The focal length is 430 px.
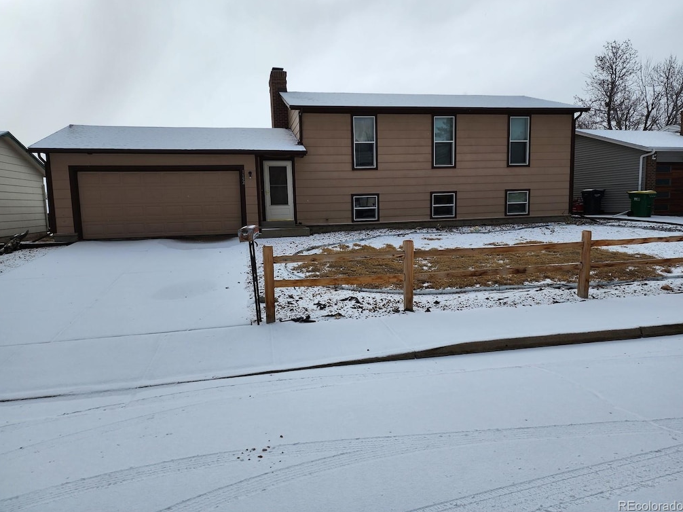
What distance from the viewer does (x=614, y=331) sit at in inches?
196

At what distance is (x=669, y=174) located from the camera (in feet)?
60.7

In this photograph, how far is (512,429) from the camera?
10.0ft

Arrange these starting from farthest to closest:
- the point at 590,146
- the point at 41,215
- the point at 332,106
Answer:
the point at 590,146, the point at 41,215, the point at 332,106

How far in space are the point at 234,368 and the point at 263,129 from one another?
12886 mm

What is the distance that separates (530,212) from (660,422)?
13815 mm

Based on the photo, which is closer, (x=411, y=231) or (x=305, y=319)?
(x=305, y=319)

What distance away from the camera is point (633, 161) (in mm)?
18797

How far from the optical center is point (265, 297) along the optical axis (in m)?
5.62

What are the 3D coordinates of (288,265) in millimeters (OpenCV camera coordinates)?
(-1056, 197, 8593)

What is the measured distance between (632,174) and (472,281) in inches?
641

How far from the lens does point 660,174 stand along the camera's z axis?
1844cm

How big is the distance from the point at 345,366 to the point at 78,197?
11448 millimetres

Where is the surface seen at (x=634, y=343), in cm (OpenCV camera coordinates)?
(332, 99, 486)

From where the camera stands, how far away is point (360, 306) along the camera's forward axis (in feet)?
20.0

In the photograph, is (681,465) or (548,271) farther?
(548,271)

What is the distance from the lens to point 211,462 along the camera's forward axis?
2730mm

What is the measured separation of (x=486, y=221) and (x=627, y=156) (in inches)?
351

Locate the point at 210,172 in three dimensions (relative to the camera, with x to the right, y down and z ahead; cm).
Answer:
(-404, -256, 1315)

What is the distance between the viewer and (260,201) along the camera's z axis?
530 inches

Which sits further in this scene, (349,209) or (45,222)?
(45,222)

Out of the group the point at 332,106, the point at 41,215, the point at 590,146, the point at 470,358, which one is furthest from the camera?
the point at 590,146

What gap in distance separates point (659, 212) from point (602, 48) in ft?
64.4
